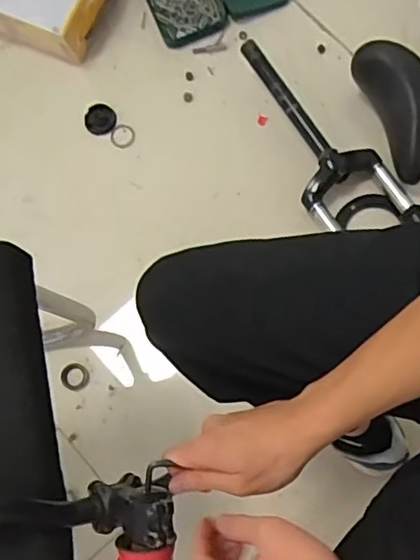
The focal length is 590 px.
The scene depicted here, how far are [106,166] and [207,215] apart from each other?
0.191 m

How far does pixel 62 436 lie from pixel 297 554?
66.7 cm

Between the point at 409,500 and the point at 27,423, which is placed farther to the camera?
the point at 27,423

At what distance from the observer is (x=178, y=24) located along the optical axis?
44.43 inches

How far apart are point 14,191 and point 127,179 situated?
0.651ft

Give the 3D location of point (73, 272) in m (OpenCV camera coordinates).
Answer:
(-0.229, -0.008, 1.037)

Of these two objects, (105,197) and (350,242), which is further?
(105,197)

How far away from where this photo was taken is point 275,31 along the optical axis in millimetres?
1093

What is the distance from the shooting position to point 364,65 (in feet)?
3.237

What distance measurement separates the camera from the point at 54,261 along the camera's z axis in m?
1.034

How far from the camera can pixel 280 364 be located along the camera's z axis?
48.3 cm

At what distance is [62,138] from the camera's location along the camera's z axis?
109.3 centimetres

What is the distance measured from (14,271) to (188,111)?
2.051ft

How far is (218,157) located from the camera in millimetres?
1079

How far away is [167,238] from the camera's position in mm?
1066

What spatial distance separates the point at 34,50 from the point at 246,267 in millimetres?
819

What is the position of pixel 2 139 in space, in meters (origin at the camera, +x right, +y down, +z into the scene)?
(-0.359, -0.239, 1.112)

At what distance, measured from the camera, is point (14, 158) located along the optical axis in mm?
1099

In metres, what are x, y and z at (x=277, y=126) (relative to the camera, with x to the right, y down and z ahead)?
(0.119, -0.260, 1.066)

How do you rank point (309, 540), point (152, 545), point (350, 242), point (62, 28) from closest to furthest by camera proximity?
point (309, 540) < point (152, 545) < point (350, 242) < point (62, 28)

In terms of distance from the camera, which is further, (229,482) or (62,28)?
(62,28)

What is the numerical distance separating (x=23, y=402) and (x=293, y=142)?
0.690 meters

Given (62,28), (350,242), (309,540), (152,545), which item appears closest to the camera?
(309,540)
